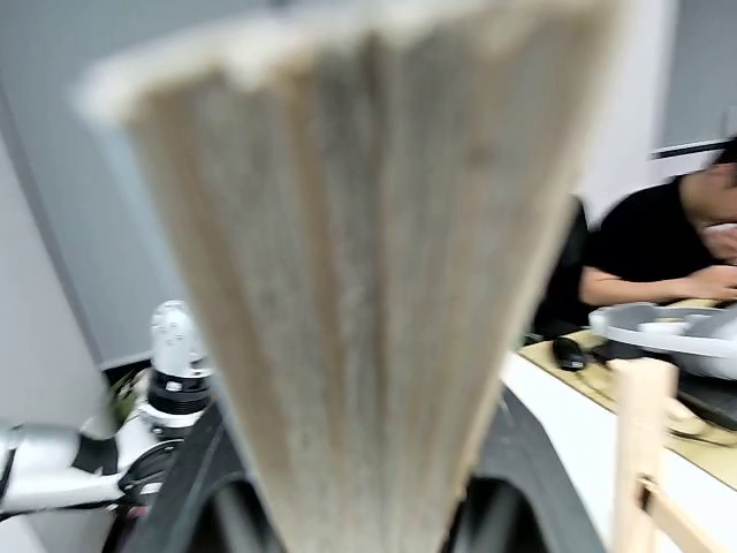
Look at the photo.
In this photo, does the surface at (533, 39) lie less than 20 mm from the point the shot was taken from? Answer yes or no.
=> No.
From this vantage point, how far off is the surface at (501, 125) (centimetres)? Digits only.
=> 4.3
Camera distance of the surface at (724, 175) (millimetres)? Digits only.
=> 823
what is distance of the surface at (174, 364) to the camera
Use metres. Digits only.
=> 0.320
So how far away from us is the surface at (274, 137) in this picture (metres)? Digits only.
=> 0.041
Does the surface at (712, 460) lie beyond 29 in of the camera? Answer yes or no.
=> No.
